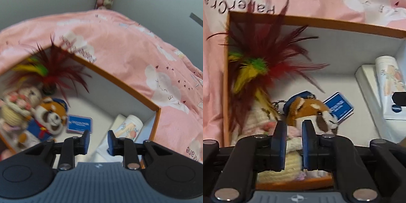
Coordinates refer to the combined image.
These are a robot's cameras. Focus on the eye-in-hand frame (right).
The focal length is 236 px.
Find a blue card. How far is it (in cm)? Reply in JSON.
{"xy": [338, 107], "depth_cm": 33.8}
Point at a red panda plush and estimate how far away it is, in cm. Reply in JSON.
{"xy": [311, 110], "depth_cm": 26.6}
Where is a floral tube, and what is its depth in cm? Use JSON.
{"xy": [389, 80], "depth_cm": 33.9}
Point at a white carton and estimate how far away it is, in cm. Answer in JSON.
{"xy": [368, 86], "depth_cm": 35.9}
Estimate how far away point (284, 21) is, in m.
0.286
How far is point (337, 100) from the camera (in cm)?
34.5
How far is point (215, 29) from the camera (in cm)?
35.4
